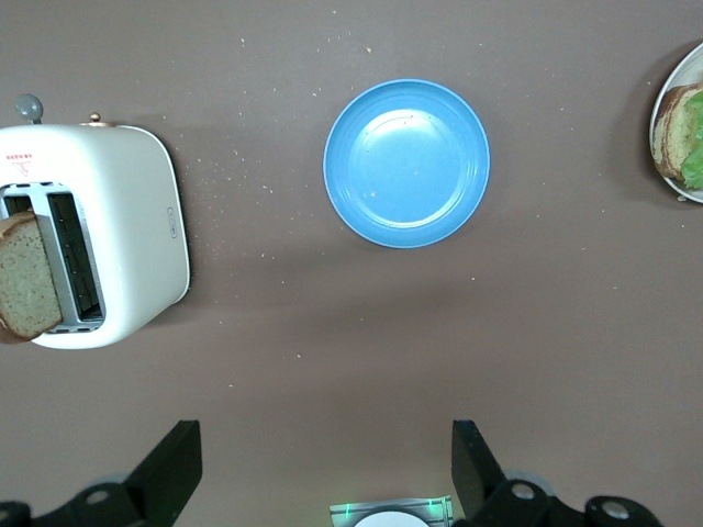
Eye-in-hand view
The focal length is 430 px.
If a hand at the photo's centre reaches for the toaster, does it go left or right? Left
Which thirds line would the toaster have to cross the centre of the frame to reach: left or right? Right
